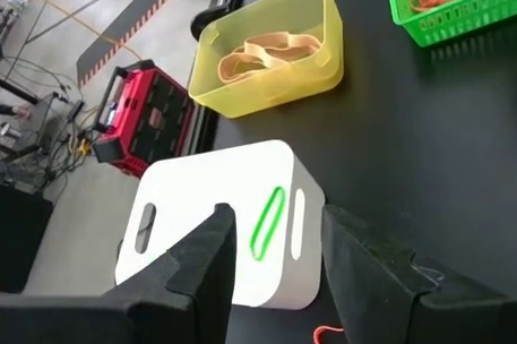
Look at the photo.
**Question:** How much approach distance remains between the fingertips and the white basket seen at (196, 192)?
**Answer:** 0.291 meters.

**Question:** 0.2 meters forward along the gripper axis — would that still leave it short of the yellow-green basket seen at (270, 51)? Answer yes or no.
**Answer:** Yes.

**Question:** The gripper needs to line up with the white basket seen at (196, 192); what side-to-side move does that take?
**Answer:** Left: 0.070 meters.

**Question:** wrist camera vertical offset from the gripper axis to the yellow-green basket seen at (270, 51)
**Answer:** Up: 0.021 meters.

